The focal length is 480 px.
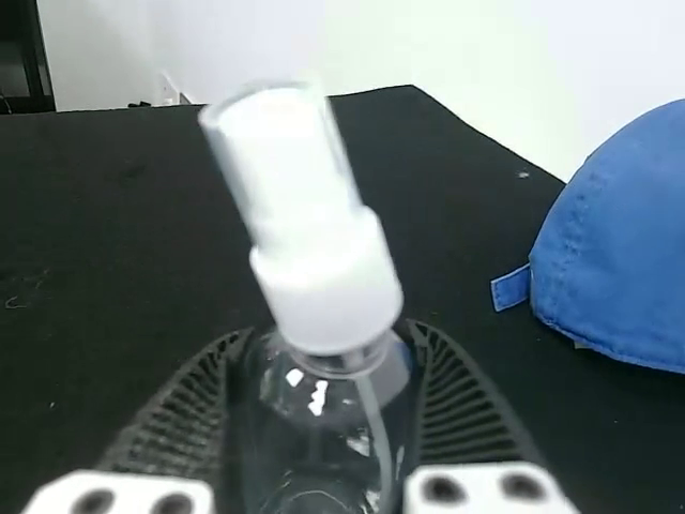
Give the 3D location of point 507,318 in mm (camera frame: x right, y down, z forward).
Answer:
(87, 33, 246)

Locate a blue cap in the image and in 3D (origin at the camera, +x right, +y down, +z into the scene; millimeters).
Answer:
(620, 268), at (130, 7, 224)

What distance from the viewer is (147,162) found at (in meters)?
0.293

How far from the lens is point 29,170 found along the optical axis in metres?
0.274

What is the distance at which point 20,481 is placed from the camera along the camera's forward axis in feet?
0.501

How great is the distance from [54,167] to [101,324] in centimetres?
12.8

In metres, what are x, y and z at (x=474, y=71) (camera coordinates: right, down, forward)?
(0.140, -0.184, 0.494)

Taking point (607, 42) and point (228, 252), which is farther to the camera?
point (607, 42)

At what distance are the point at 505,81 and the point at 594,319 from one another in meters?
0.317

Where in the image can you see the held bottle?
[321, 402]

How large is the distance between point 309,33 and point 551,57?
1.116 ft

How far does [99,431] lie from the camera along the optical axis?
16.9cm

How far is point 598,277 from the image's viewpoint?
231 millimetres

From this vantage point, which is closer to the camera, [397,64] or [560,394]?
[560,394]

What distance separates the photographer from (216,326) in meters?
0.208

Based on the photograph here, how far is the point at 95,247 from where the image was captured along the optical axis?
232mm

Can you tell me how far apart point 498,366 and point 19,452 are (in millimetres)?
186

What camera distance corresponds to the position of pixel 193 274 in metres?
0.226
